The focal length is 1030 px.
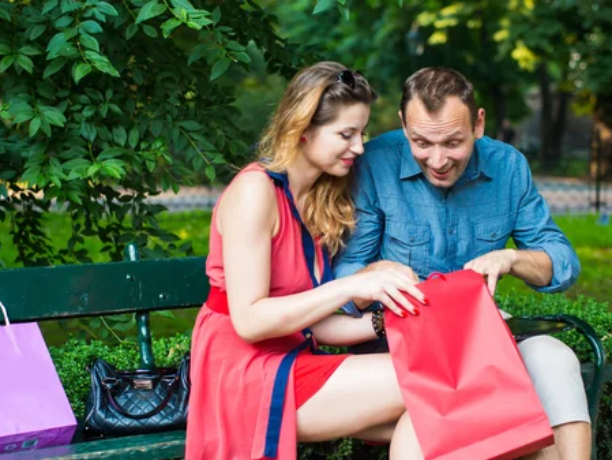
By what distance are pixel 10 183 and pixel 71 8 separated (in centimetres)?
97

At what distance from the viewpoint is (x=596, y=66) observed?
23.7 m

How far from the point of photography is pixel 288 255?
3095mm

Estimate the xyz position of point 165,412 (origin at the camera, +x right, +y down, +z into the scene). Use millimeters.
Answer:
(-436, 568, 3204)

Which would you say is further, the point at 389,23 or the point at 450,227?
the point at 389,23

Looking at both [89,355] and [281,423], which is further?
[89,355]

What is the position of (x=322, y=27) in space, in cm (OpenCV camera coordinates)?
(44, -548, 2806)

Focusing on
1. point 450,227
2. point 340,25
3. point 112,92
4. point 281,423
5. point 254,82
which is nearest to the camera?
point 281,423

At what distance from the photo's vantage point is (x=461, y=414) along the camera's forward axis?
2.71 m

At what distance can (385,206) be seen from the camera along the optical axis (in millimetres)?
3501

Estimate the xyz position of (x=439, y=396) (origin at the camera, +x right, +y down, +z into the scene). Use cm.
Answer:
(35, 44, 273)

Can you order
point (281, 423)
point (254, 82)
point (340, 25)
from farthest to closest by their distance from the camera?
point (340, 25)
point (254, 82)
point (281, 423)

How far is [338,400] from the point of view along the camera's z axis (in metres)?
2.89

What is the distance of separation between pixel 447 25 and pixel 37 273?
858 inches

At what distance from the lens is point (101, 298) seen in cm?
360

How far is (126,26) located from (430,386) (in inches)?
89.2

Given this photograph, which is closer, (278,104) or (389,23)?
(278,104)

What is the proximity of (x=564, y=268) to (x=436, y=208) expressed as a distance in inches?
18.3

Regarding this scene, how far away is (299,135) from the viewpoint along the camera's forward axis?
3.05 metres

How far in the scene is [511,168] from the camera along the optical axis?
11.6ft

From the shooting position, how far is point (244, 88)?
64.5 feet

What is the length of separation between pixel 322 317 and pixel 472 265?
547 millimetres

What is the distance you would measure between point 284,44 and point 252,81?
17134mm
